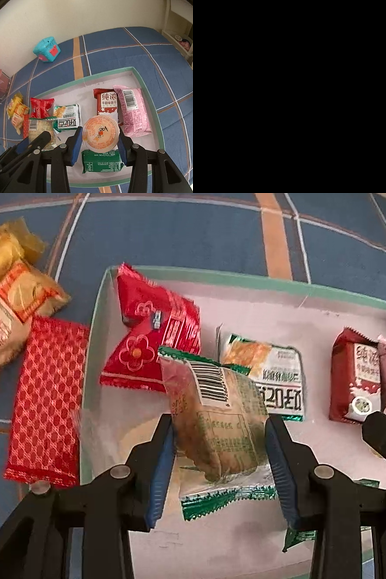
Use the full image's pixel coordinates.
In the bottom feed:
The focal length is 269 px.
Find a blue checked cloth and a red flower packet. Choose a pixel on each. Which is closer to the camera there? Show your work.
Blue checked cloth: at (177, 228), depth ≈ 23.1 cm
Red flower packet: at (151, 333), depth ≈ 14.5 cm
Depths: 14.5 < 23.1
Closer: red flower packet
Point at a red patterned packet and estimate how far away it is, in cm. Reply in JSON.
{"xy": [48, 398], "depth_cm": 15.1}
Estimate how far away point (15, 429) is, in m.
0.134
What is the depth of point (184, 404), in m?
0.107
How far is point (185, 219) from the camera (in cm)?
23.8
